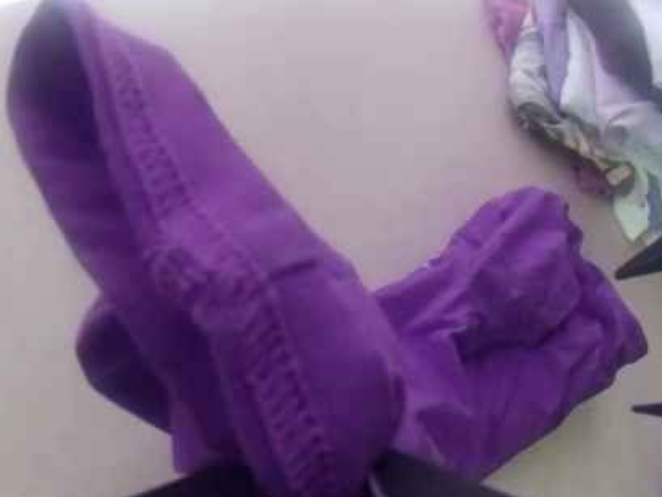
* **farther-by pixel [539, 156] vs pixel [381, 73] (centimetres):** 9.1
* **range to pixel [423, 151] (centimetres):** 45.4
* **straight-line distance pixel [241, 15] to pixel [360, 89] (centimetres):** 11.2
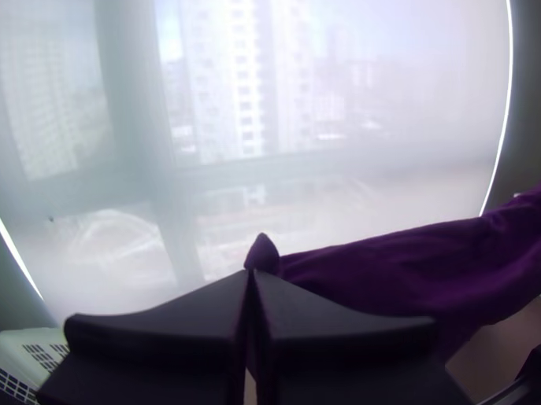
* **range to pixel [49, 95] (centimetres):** 42.9
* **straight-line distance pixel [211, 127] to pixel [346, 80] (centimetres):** 34.9
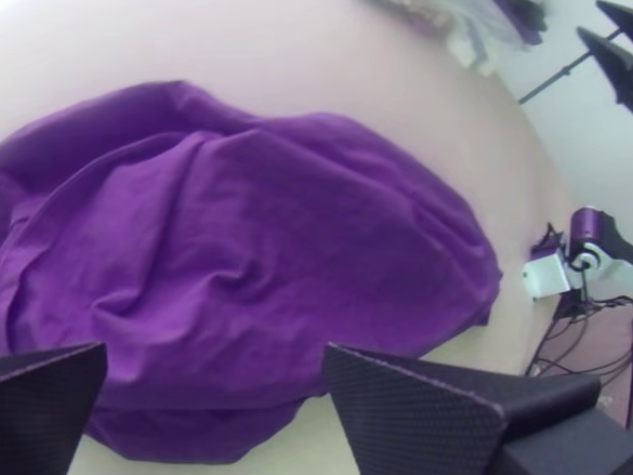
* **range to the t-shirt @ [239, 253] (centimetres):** 21.1
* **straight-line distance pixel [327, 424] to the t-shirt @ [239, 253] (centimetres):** 17.2
